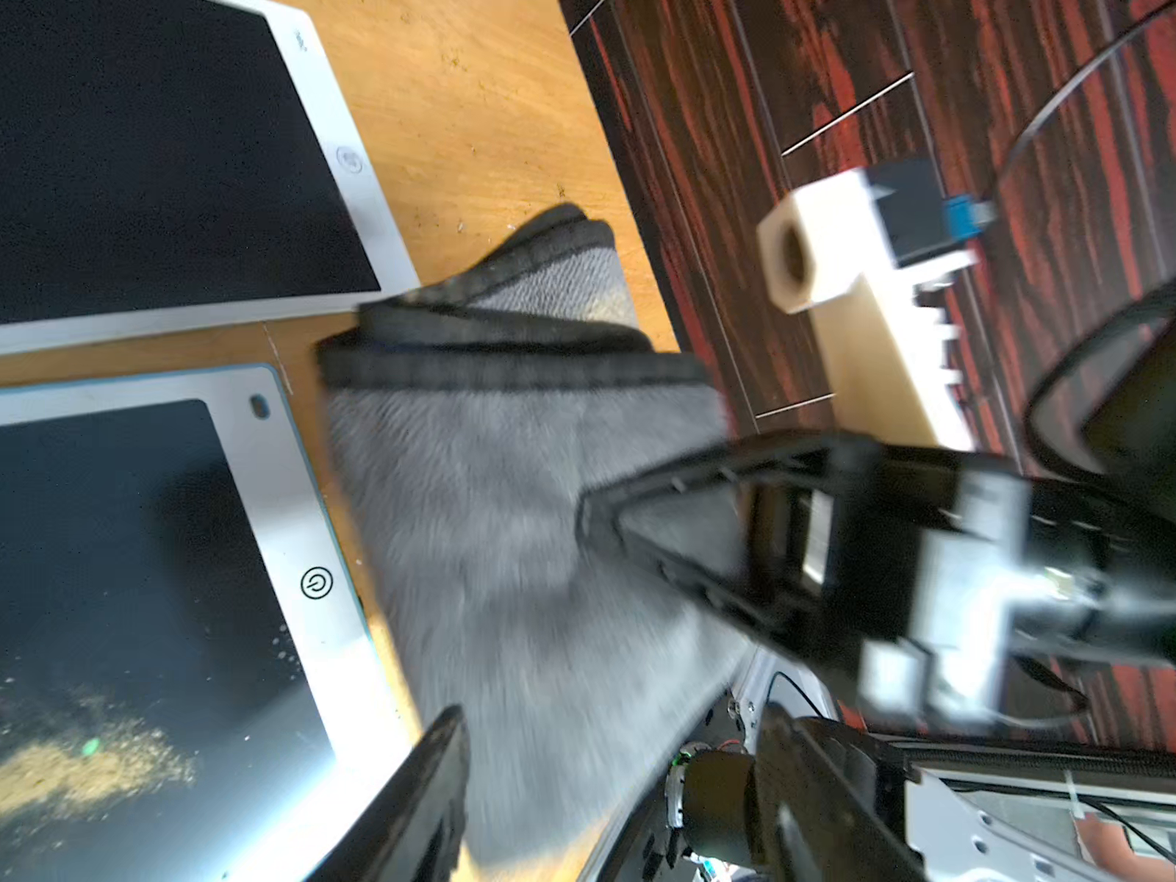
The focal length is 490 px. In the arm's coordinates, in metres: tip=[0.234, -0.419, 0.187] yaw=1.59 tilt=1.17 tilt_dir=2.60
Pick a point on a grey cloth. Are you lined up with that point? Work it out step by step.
Grey cloth: pixel (500, 399)
Spot straight below the gripper: (262, 708)
Gap right in the picture ≈ -0.008 m (as if seen from straight overhead; perspective puts the point's pixel right of the landing spot)
Gap up in the picture ≈ 0.075 m
Picture right, in the arm's axes = (cos(yaw), sin(yaw)) = (cos(1.59), sin(1.59)) = (-0.019, 1.000)
Picture up, in the arm's axes = (-sin(yaw), cos(yaw)) = (-1.000, -0.019)
Move = gap right * picture right + gap up * picture up = -0.008 * (-0.019, 1.000) + 0.075 * (-1.000, -0.019) = (-0.075, -0.009) m
Target = tip + move = (0.234, -0.419) + (-0.075, -0.009) = (0.159, -0.428) m
Length of the move = sqrt((-0.075)^2 + (-0.009)^2) = 0.076 m
Lined up (within 0.02 m)? 0.076 >= 0.02, so no
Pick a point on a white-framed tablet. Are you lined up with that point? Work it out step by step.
White-framed tablet: pixel (132, 181)
Spot straight below the gripper: (262, 708)
Gap right in the picture ≈ -0.094 m
Gap up in the picture ≈ 0.177 m
Picture right, in the arm's axes = (cos(yaw), sin(yaw)) = (cos(1.59), sin(1.59)) = (-0.019, 1.000)
Picture up, in the arm's axes = (-sin(yaw), cos(yaw)) = (-1.000, -0.019)
Move = gap right * picture right + gap up * picture up = -0.094 * (-0.019, 1.000) + 0.177 * (-1.000, -0.019) = (-0.175, -0.097) m
Target = tip + move = (0.234, -0.419) + (-0.175, -0.097) = (0.059, -0.516) m
Length of the move = sqrt((-0.175)^2 + (-0.097)^2) = 0.200 m
Lined up (within 0.02 m)? 0.200 >= 0.02, so no
